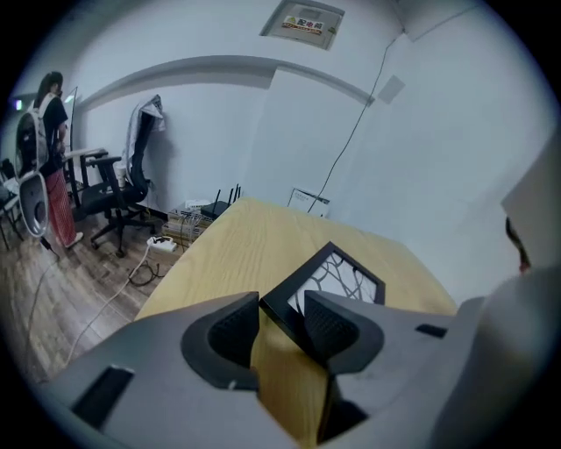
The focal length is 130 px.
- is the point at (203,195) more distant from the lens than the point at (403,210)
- yes
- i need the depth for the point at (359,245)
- 28.1 cm
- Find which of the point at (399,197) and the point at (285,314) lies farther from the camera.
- the point at (399,197)
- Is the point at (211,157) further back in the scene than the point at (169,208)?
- no
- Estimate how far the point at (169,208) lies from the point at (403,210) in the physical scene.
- 176.6 cm
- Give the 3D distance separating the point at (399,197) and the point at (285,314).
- 78.6 cm
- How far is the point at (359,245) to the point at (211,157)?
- 106.7 cm
